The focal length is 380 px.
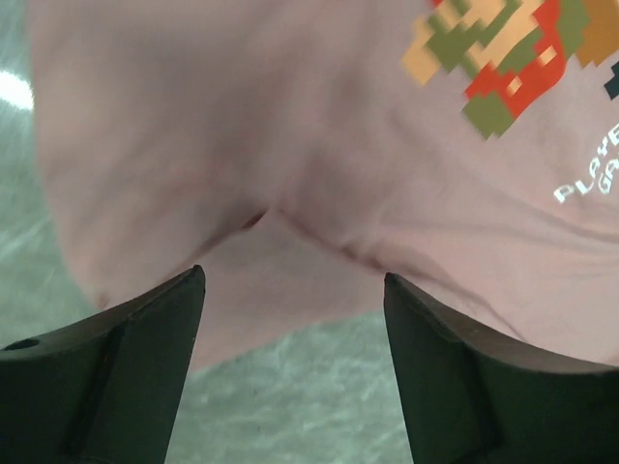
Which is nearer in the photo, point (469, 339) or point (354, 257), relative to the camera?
point (469, 339)

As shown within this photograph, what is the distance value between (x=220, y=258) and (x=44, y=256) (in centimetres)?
8.3

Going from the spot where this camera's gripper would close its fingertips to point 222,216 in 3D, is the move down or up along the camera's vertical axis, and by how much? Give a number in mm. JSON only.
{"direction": "up", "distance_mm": 27}

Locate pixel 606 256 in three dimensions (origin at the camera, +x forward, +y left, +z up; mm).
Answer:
(314, -251, -19)

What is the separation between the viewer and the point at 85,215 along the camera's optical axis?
0.574 ft

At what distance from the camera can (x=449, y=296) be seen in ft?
0.915

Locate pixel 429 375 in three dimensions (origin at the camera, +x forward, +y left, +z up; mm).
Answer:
(93, -30, -35)

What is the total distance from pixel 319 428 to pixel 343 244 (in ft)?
0.586

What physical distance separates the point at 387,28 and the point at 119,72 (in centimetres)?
11.9

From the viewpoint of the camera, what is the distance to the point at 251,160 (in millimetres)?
186

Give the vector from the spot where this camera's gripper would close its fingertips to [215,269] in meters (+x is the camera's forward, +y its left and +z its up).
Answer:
(0.060, 0.045, -0.002)

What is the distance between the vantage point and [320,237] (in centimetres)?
22.0

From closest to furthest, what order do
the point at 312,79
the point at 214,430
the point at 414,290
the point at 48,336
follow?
the point at 48,336, the point at 414,290, the point at 312,79, the point at 214,430

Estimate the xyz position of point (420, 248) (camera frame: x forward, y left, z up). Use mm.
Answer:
(247, -73, -9)

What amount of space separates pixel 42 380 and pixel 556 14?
25.8cm

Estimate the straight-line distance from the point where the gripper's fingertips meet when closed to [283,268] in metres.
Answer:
0.074

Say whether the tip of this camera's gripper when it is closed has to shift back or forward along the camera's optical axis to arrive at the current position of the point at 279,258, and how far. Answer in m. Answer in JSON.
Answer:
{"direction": "forward", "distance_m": 0.069}

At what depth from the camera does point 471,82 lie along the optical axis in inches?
7.85

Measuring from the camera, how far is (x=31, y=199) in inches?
6.49

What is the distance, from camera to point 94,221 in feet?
0.583

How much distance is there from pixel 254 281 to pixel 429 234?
0.115 meters

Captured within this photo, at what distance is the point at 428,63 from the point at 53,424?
0.200 m

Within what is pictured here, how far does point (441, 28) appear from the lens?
0.181 metres

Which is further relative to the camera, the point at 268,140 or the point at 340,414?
the point at 340,414

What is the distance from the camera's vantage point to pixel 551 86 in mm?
215

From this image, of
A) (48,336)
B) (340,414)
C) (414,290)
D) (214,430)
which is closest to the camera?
(48,336)
